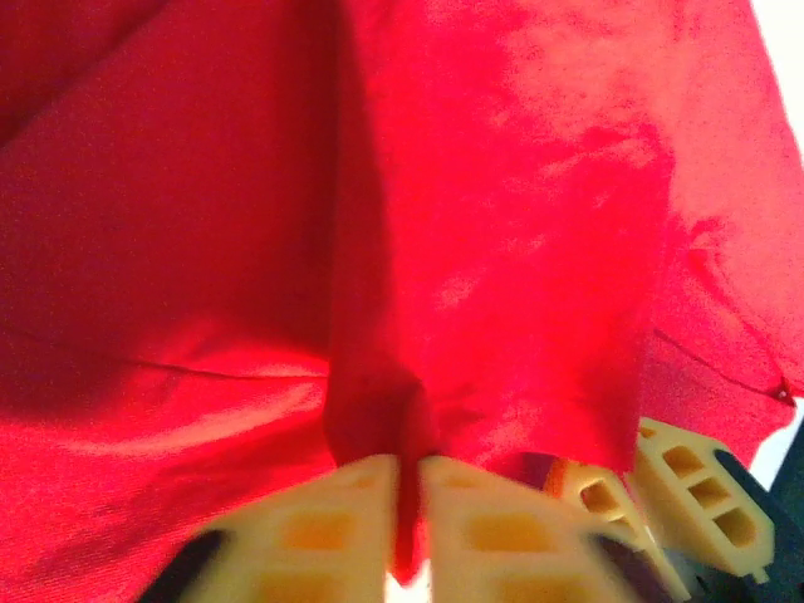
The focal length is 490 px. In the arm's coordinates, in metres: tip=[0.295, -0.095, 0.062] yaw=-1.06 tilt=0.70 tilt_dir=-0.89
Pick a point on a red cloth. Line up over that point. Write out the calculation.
Red cloth: pixel (317, 235)
Spot straight below the gripper: (406, 478)
Offset right in the image ≈ 0.008 m (as if seen from straight overhead; perspective puts the point's pixel left of the landing spot)
Offset up in the image ≈ 0.039 m
Image right, in the arm's axes = (cos(yaw), sin(yaw)) = (cos(-1.06), sin(-1.06)) = (0.489, -0.872)
Image up, in the arm's axes = (-sin(yaw), cos(yaw)) = (0.872, 0.489)
Move = offset right × image right + offset up × image up = 0.008 × (0.489, -0.872) + 0.039 × (0.872, 0.489) = (0.038, 0.012) m
Goal = tip + move = (0.295, -0.095) + (0.038, 0.012) = (0.333, -0.083) m
Length of the move = √(0.038² + 0.012²) = 0.040 m
Lined up already (within 0.02 m)? 0.040 ≥ 0.02, so no
